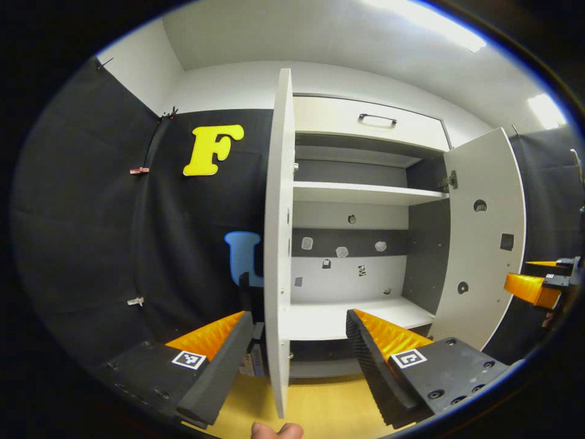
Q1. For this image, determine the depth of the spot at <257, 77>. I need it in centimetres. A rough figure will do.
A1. 95

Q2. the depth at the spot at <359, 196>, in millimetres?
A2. 550

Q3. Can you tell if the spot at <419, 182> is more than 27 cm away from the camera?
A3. Yes

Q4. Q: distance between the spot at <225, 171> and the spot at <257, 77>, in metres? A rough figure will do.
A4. 0.84

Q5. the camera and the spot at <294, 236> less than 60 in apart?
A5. Yes

